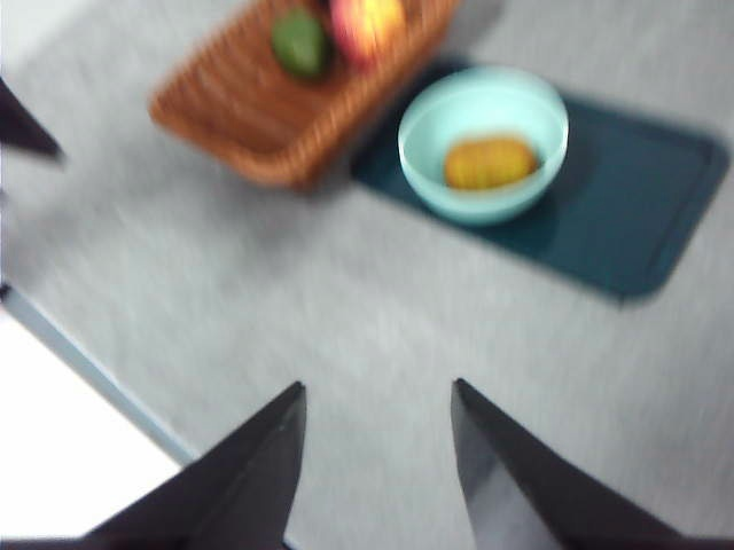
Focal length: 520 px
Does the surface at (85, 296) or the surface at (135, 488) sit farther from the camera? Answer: The surface at (85, 296).
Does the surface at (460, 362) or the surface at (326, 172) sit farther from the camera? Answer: The surface at (326, 172).
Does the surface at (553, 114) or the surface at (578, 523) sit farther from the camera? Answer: The surface at (553, 114).
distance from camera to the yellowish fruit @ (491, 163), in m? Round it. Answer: About 0.38 m.
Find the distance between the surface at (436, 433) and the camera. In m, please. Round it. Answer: About 0.34 m.
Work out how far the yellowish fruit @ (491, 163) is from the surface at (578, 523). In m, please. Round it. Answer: About 0.34 m.
